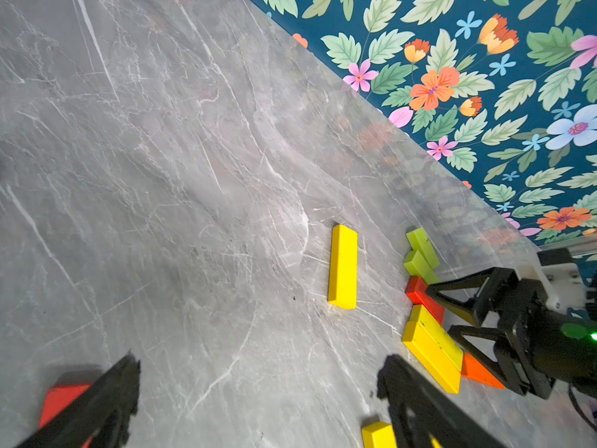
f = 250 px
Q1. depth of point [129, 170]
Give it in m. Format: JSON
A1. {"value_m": 0.206}

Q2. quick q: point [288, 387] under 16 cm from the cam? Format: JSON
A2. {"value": false}

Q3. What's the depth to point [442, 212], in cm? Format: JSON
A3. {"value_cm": 50.8}

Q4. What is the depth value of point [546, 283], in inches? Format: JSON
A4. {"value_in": 12.0}

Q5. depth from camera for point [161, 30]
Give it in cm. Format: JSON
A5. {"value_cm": 27.7}

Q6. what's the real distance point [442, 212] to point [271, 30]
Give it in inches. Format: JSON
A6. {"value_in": 16.7}

